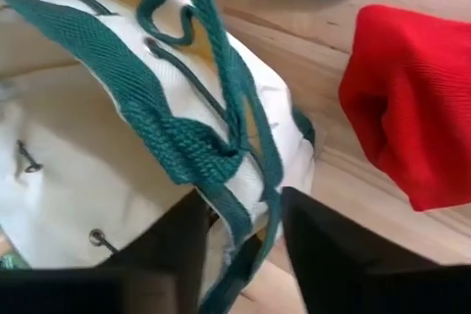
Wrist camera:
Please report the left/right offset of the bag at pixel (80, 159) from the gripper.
Left 4.0 inches

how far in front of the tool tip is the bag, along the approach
3.8 inches

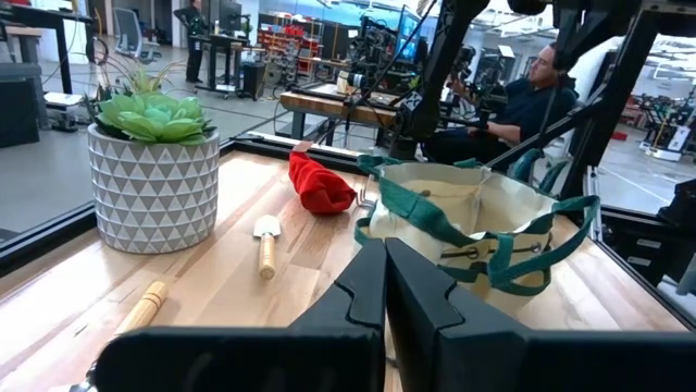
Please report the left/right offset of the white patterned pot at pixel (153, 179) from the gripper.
Left 8.4 inches

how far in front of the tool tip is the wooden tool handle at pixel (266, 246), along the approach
10.8 inches

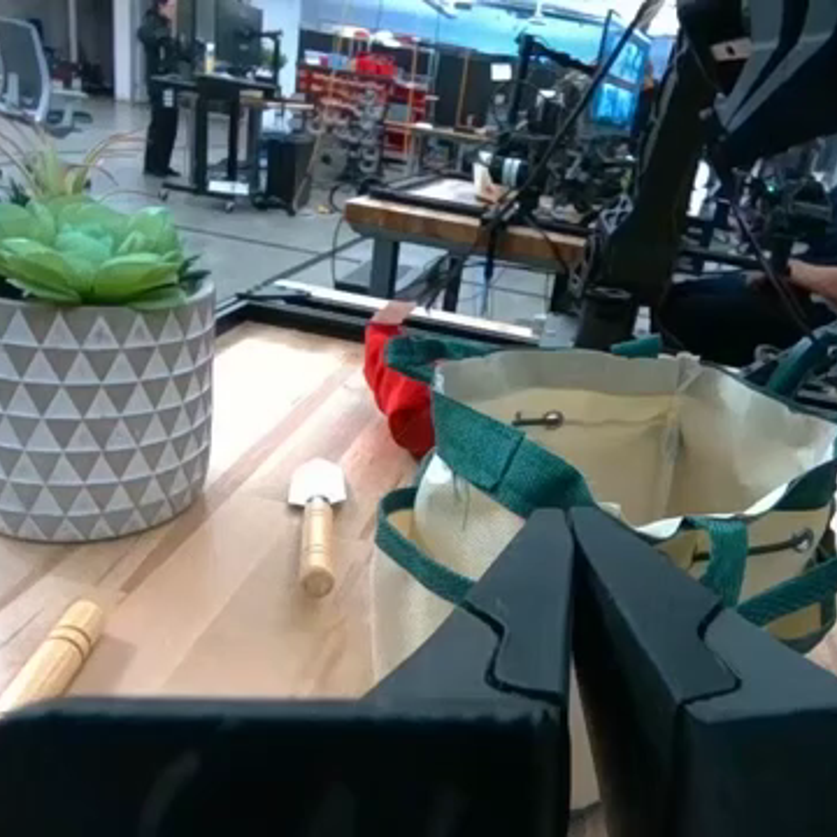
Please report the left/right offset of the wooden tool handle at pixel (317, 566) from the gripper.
Left 4.0 inches

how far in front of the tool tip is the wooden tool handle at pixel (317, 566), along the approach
9.2 inches

